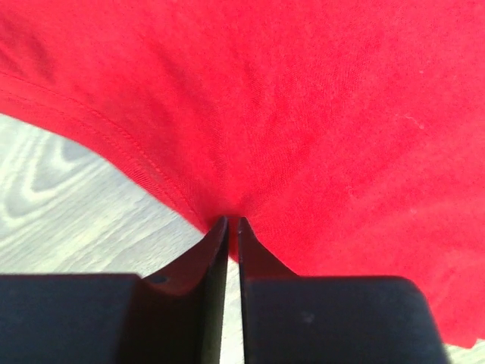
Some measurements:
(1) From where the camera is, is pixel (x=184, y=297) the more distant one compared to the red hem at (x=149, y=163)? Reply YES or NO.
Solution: NO.
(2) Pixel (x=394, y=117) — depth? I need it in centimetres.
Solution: I'd say 14.4 centimetres.
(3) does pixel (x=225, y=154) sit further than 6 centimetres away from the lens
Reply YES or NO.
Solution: YES.
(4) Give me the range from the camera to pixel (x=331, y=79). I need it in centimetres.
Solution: Close to 13.3 centimetres.
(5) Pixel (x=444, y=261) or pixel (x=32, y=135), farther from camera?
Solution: I'd go with pixel (x=444, y=261).
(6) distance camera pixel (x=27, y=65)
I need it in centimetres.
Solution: It's roughly 12.4 centimetres from the lens.
